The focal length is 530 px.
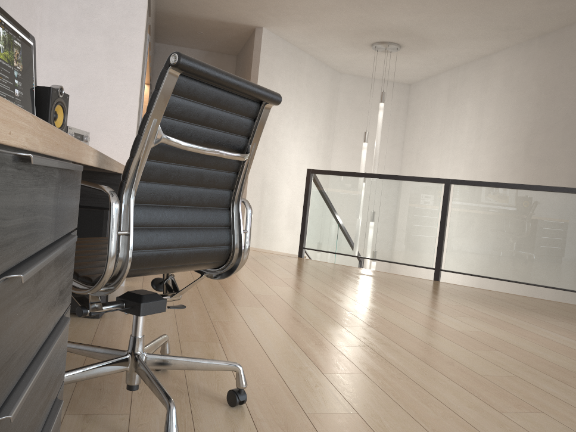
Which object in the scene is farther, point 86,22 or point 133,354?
point 86,22

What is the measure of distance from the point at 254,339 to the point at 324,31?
4.87m

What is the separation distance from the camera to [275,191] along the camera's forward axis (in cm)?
714

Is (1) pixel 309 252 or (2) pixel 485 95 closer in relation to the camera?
(1) pixel 309 252

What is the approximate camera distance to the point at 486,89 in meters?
6.68

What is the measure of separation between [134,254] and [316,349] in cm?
130

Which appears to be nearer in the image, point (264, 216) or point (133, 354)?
point (133, 354)

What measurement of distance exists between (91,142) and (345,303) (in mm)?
1940

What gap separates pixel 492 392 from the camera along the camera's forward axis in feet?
6.80

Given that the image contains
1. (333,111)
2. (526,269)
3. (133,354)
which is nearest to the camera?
(133,354)

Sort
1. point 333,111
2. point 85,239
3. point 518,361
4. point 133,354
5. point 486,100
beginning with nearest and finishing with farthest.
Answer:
1. point 133,354
2. point 85,239
3. point 518,361
4. point 486,100
5. point 333,111

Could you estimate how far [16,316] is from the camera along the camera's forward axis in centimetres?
60

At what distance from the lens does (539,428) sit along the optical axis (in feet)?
5.79

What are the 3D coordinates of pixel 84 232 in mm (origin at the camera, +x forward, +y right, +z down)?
(2499, -964, 76)

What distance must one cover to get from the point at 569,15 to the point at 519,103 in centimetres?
110

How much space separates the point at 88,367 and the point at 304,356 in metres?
1.06

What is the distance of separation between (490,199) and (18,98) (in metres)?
4.10

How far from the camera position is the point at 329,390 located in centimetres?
191

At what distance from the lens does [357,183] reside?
222 inches

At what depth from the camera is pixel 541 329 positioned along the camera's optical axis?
3365 mm

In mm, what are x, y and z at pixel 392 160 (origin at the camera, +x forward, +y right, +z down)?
(8746, 1722, -915)

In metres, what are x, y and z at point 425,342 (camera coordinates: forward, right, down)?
(2.74, 0.71, 0.66)

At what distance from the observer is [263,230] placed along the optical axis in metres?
6.99
